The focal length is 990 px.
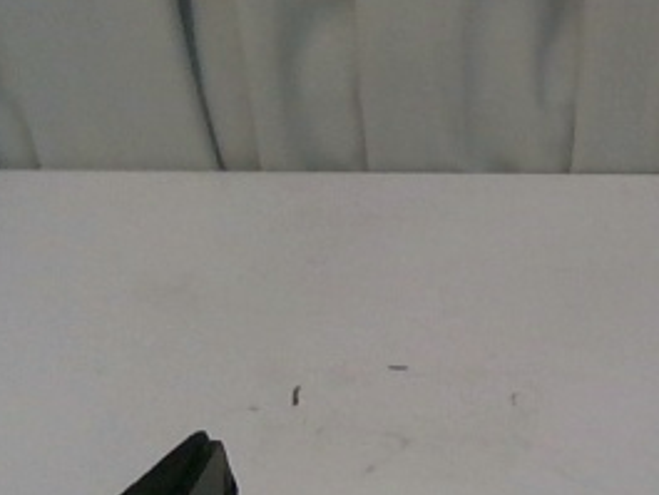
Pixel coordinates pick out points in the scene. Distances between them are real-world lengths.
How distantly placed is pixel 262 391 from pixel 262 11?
9.22 inches

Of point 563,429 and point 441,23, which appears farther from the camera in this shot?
point 441,23

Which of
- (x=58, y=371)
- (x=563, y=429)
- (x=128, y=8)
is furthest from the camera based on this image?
(x=128, y=8)

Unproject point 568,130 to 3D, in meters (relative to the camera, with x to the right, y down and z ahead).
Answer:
(0.154, -0.076, 0.625)

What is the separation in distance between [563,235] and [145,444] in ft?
0.941

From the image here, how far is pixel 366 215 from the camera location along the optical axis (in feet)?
2.188

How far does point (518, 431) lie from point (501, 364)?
2.07 inches

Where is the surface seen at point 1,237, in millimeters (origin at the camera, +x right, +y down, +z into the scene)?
(-208, -7, 684)

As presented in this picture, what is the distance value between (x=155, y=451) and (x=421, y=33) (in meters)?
0.282

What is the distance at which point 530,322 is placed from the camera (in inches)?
21.21

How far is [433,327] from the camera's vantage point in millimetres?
543

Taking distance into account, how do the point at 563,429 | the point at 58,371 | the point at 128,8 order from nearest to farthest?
the point at 563,429, the point at 58,371, the point at 128,8

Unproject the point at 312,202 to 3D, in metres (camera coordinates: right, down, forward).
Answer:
(-0.010, -0.031, 0.687)

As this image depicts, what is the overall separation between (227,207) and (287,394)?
0.216 metres

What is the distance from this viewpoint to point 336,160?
674 mm

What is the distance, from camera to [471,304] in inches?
22.03

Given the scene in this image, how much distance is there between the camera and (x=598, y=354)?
50.4 centimetres

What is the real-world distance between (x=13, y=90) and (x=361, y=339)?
0.300m

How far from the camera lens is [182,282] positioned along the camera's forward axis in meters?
0.609

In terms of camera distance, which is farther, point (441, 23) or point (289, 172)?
point (289, 172)

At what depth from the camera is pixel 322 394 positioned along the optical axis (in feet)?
1.646

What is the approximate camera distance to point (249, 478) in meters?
0.460
